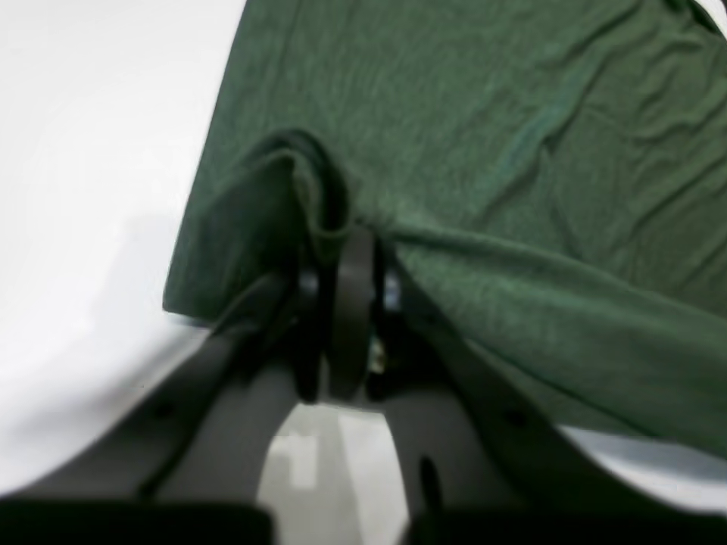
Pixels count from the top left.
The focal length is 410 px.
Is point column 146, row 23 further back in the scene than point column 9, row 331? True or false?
true
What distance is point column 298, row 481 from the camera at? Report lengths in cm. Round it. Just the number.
17
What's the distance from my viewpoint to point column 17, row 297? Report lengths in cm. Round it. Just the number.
13
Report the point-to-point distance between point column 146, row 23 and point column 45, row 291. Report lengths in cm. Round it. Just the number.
12
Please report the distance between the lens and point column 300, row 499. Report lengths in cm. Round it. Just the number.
17
